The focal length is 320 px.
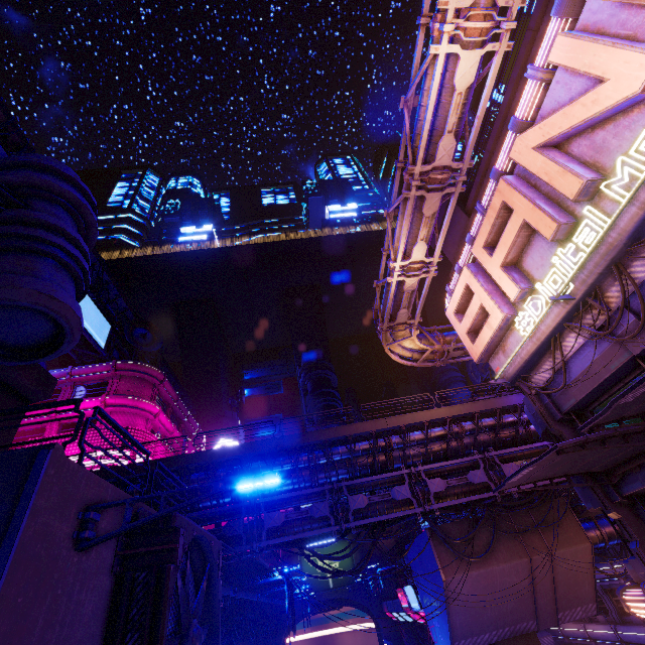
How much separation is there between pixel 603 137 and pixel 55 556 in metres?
14.9

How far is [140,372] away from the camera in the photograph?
1519 inches

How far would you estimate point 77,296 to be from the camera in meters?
9.93

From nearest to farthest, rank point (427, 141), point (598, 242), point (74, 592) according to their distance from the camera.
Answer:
point (74, 592)
point (598, 242)
point (427, 141)

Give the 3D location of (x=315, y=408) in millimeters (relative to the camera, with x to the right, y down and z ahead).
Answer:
(-1176, 15463, 57875)

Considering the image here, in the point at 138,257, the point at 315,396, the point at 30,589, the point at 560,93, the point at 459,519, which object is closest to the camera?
the point at 30,589

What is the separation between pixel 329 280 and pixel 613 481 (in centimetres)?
6765

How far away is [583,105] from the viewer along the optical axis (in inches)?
340

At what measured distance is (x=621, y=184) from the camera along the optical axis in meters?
8.57

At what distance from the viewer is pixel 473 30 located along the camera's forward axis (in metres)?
10.9

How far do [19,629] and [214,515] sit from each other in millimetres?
17200

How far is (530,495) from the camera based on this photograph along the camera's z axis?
2022cm

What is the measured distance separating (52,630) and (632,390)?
9813 millimetres

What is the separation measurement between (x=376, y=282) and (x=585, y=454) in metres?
13.7

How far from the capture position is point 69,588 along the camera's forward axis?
4.82 meters

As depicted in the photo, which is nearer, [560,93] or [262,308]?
[560,93]

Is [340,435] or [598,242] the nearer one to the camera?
[598,242]

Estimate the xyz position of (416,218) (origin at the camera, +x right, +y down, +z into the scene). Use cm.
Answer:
(478, -530, 1638)

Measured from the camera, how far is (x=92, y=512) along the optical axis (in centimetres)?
534

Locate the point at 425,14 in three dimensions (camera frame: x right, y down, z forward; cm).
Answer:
(368, -1096, 1148)

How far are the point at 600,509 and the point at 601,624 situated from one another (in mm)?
37044

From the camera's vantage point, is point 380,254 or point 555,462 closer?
point 555,462

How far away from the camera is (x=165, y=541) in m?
6.51
